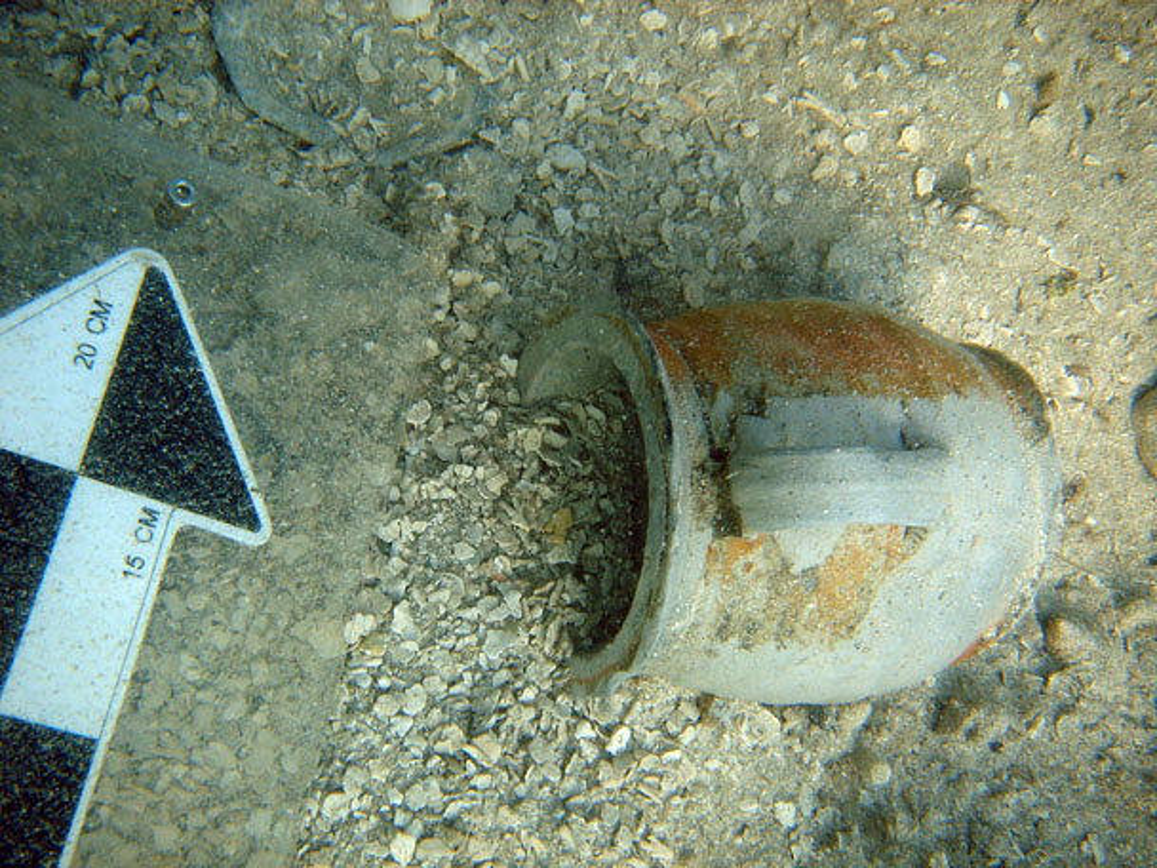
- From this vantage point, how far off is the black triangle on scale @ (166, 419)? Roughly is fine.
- Approximately 22 cm.
